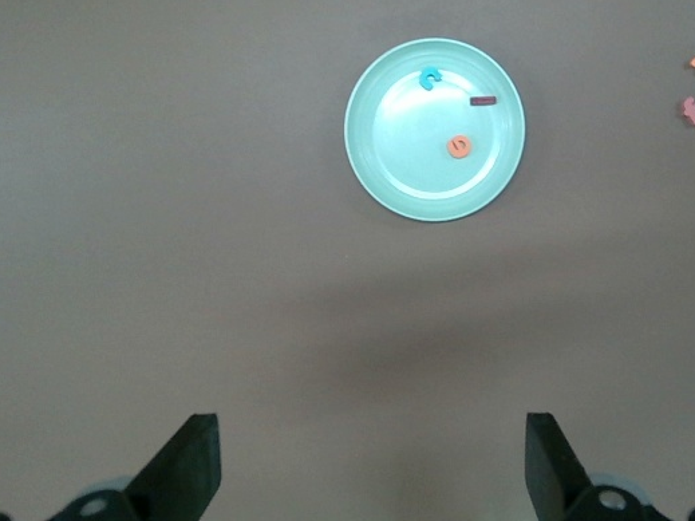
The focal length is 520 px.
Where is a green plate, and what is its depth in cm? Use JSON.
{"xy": [410, 107], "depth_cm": 58.2}
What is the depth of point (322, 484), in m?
0.660
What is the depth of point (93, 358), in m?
0.641
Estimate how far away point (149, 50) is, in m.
0.584
